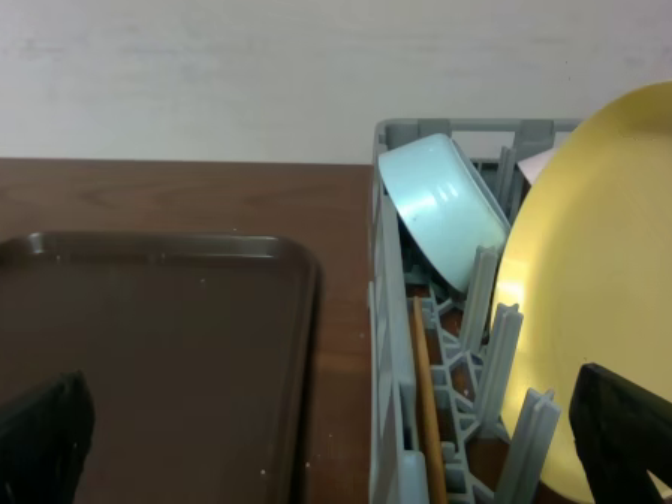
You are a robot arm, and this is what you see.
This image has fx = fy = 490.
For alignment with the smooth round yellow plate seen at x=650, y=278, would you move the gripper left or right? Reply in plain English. To line up with the smooth round yellow plate seen at x=650, y=278, the gripper must shift right.
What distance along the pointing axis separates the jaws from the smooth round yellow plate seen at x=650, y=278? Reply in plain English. The forward offset of the smooth round yellow plate seen at x=650, y=278 from the gripper's fingertips along the approach axis is 13cm.
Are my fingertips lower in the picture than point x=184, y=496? No.
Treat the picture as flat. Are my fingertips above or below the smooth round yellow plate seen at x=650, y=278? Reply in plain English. The fingertips appear below the smooth round yellow plate seen at x=650, y=278 in the picture.
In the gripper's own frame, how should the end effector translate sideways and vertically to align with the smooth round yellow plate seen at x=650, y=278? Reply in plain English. In the gripper frame, pointing the fingers straight at the smooth round yellow plate seen at x=650, y=278 calls for a shift of 15cm to the right and 4cm down.
